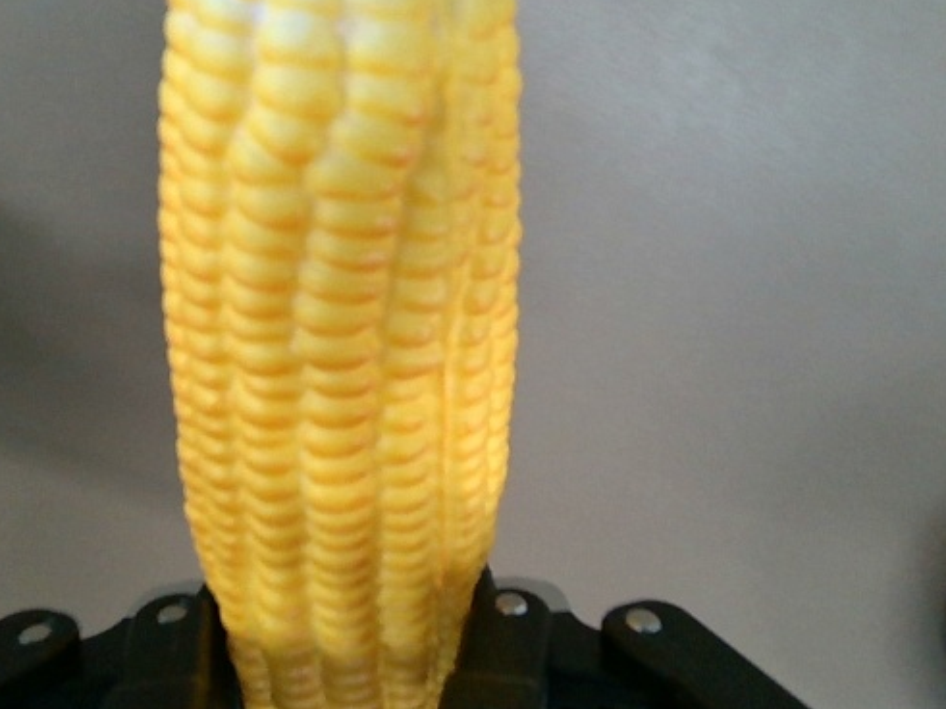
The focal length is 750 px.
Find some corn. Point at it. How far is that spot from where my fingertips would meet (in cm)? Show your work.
Where the fingertips would meet: at (362, 542), depth ~ 16.4 cm
Corn: at (345, 288), depth ~ 8.6 cm
Ahead = object depth - fingertip depth = 8.6 - 16.4 = -7.8 cm
Right of the fingertips ~ 0.3 cm
Down from the fingertips ~ -5.8 cm
Total distance = sqrt(ahead**2 + right**2 + down**2) = sqrt((-7.8)**2 + 0.3**2 + (-5.8)**2) = 9.7 cm
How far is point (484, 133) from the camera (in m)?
0.09
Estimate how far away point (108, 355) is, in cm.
37.2
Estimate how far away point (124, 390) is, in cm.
37.7
